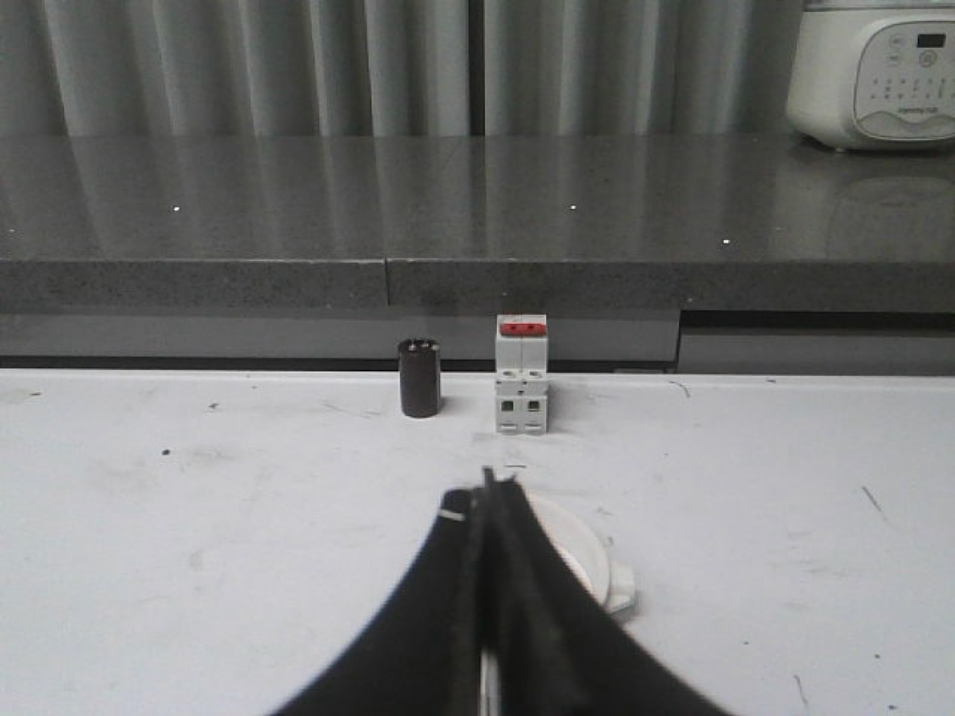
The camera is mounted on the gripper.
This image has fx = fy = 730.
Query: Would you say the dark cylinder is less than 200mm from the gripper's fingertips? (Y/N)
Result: N
